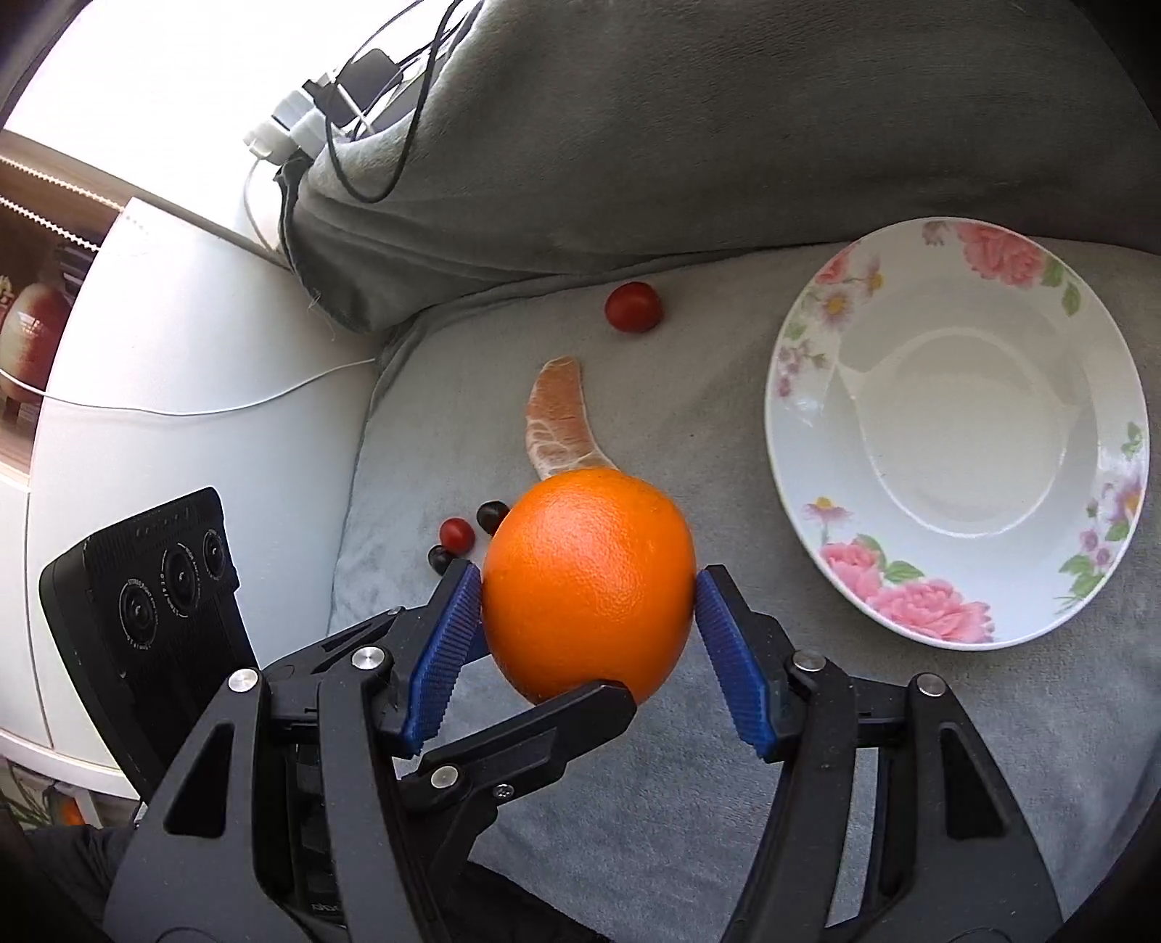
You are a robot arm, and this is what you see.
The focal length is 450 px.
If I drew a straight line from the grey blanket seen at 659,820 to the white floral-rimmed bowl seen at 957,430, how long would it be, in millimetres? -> Close to 225 millimetres.
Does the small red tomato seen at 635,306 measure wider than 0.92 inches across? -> yes
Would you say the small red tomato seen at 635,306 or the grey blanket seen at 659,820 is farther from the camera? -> The small red tomato, by depth.
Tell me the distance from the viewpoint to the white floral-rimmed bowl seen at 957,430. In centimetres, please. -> Close to 13.8 centimetres.
